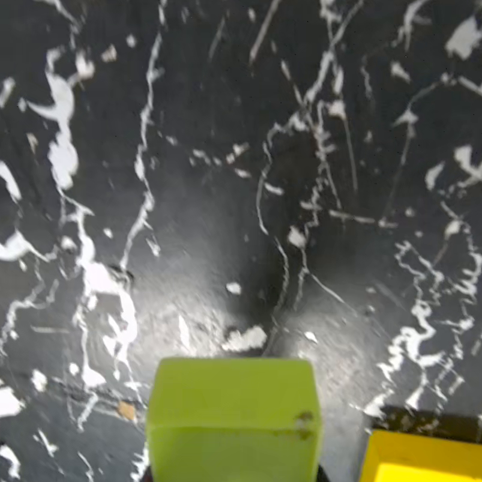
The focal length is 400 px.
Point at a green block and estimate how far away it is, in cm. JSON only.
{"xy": [233, 413], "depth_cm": 7.0}
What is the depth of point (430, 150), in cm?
10.7
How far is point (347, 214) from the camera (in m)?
0.115
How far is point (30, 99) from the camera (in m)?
0.116
